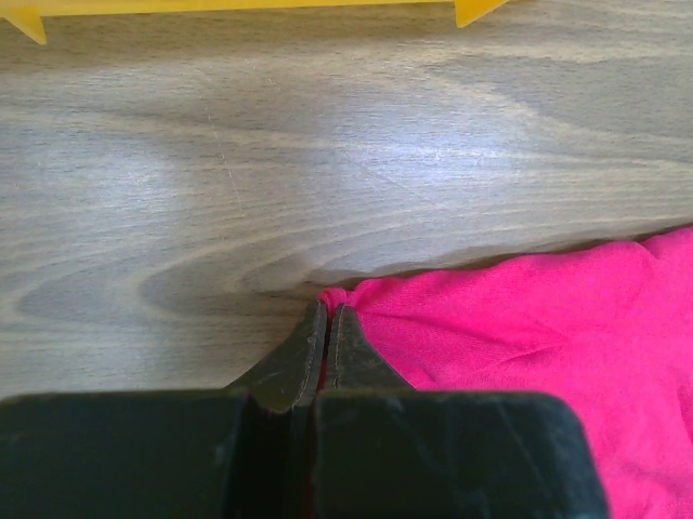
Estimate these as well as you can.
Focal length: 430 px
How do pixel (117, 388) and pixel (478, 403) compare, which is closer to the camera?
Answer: Pixel (478, 403)
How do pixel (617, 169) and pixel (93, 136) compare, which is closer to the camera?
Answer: Pixel (93, 136)
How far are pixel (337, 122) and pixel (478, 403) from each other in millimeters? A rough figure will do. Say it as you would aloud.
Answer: One hundred thirty-one millimetres
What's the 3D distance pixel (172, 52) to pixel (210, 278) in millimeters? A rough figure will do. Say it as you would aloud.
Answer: Seventy-three millimetres
